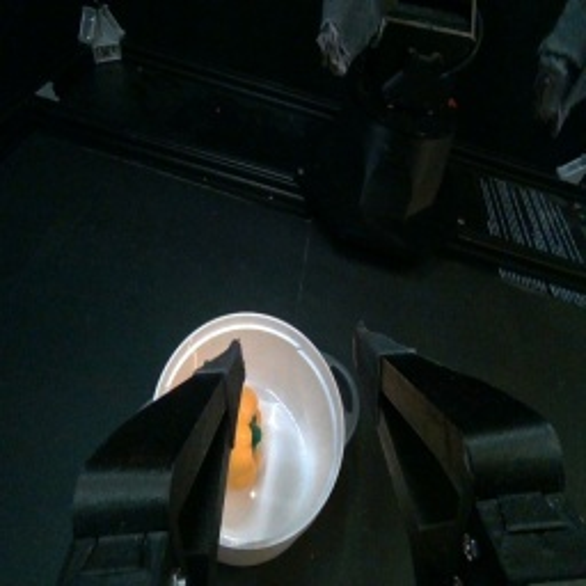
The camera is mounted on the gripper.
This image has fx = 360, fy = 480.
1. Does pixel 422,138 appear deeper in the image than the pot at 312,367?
Yes.
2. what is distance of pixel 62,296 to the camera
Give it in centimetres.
Depth: 32.2 centimetres.
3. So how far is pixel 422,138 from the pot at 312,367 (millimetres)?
Approximately 227 millimetres.
